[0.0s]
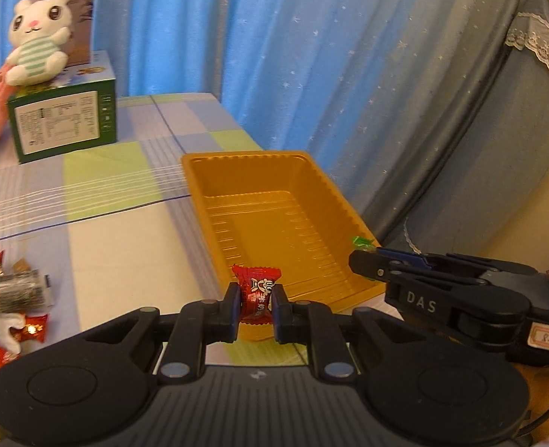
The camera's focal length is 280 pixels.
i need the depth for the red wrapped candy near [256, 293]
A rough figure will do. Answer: Estimated at 14 cm.
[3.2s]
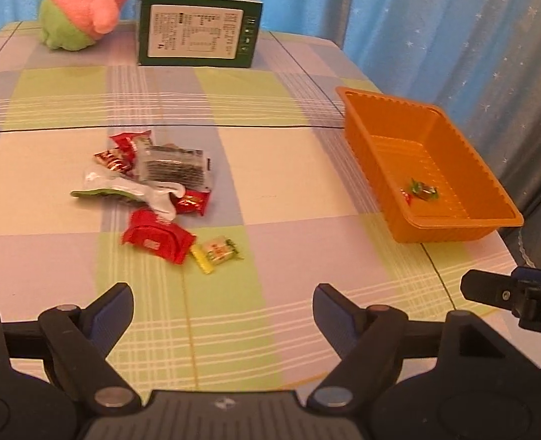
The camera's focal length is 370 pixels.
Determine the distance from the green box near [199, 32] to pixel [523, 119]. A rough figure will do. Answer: Best guess: 105 cm.
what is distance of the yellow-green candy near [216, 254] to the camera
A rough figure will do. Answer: Its depth is about 35 cm.
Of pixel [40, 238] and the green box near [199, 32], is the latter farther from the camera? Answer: yes
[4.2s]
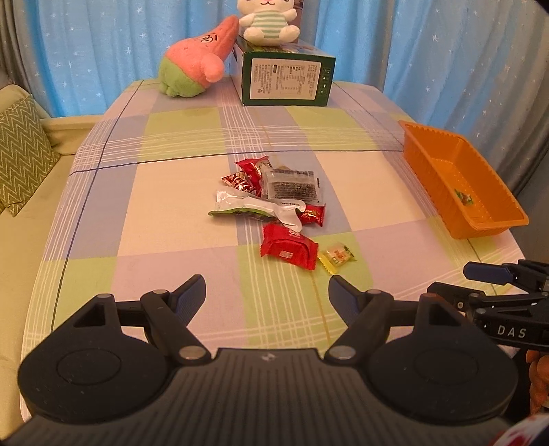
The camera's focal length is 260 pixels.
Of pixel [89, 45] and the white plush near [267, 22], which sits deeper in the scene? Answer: That would be pixel [89, 45].
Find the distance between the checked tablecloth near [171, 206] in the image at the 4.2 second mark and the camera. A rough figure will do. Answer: Somewhere near 33 cm.
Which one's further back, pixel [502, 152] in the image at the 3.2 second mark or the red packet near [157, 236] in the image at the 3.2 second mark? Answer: I'd go with pixel [502, 152] in the image at the 3.2 second mark.
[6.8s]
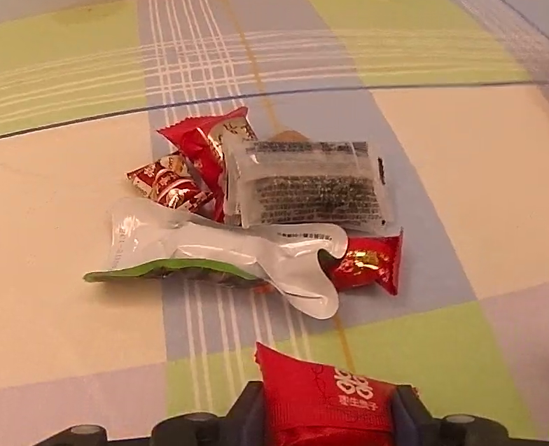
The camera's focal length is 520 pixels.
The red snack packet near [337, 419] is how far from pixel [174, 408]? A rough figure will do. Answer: Approximately 9 cm.
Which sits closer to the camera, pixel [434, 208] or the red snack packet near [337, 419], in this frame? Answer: Going with the red snack packet near [337, 419].
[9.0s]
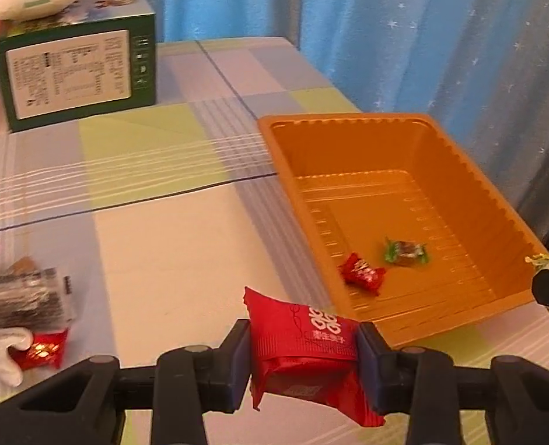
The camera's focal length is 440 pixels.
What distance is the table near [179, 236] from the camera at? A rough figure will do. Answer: Depth: 40 cm.
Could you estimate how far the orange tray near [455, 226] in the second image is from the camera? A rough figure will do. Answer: It's about 38 cm away.
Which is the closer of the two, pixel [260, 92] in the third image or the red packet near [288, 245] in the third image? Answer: It's the red packet near [288, 245] in the third image.
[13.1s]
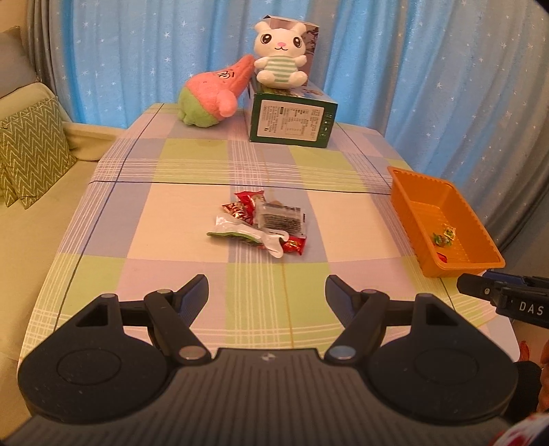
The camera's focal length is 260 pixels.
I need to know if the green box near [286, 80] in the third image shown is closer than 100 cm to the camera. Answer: yes
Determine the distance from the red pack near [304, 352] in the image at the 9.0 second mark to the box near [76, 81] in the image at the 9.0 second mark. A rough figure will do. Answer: approx 49 cm
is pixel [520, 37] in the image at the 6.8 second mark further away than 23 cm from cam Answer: yes
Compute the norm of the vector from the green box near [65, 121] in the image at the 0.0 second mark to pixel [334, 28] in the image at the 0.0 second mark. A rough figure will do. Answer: Somewhere around 76 cm.
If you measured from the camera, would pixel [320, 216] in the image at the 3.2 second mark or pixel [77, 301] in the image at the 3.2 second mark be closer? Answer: Pixel [77, 301] in the image at the 3.2 second mark is closest.
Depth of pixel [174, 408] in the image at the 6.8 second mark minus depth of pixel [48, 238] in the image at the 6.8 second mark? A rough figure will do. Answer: Around -5 cm, I think.
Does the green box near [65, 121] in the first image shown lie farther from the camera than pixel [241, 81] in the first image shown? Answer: no
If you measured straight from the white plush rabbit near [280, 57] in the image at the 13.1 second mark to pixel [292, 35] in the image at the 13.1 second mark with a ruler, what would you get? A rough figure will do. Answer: Just about 7 cm.
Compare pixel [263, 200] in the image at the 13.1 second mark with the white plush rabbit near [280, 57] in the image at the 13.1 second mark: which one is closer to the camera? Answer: Should be pixel [263, 200] in the image at the 13.1 second mark.
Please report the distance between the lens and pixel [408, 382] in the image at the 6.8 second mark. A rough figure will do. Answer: Roughly 21 cm from the viewpoint.
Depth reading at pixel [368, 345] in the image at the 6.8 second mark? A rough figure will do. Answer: Close to 22 cm.
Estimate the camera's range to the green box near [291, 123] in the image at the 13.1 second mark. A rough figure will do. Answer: Approximately 59 cm.
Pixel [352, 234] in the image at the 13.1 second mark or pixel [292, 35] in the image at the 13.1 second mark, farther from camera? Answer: pixel [292, 35] in the image at the 13.1 second mark
